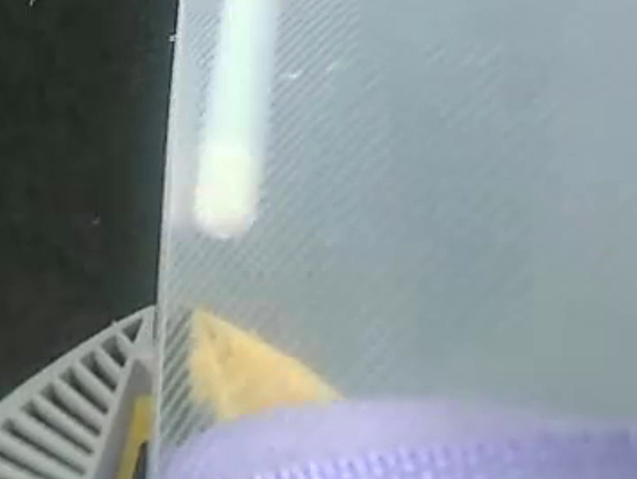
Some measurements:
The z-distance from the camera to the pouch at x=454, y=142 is 18.9 centimeters.
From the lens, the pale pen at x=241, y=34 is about 18.5 centimeters away.
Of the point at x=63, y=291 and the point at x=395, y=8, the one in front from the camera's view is the point at x=395, y=8.
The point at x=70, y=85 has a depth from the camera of 23.2 centimeters.
